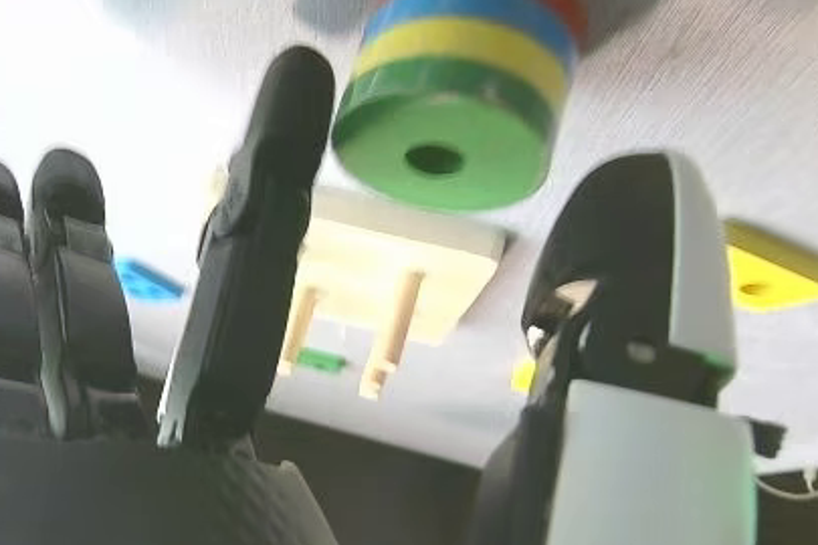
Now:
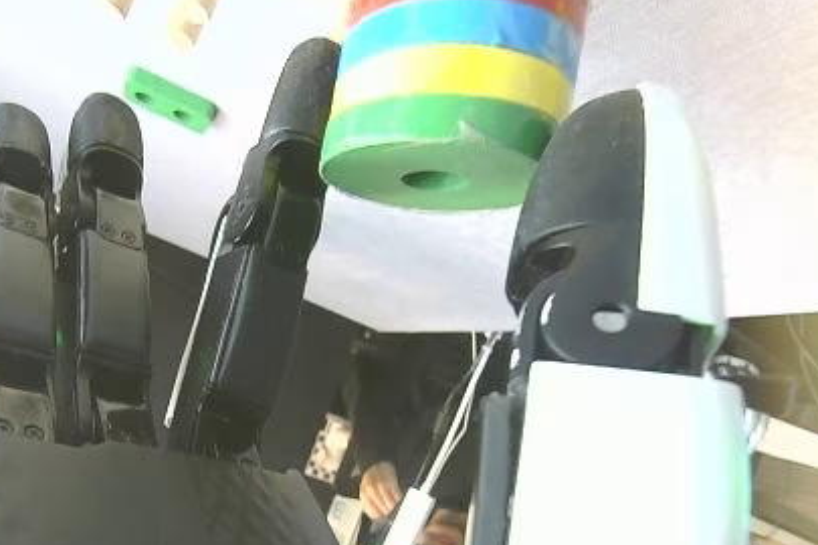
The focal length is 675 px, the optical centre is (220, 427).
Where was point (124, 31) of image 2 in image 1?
hidden
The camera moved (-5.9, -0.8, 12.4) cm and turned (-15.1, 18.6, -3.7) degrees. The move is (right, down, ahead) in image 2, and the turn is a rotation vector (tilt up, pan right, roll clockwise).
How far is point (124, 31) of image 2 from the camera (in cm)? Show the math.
Match in image 1: hidden, so can't triangulate
Estimated depth ≈ 29.6 cm
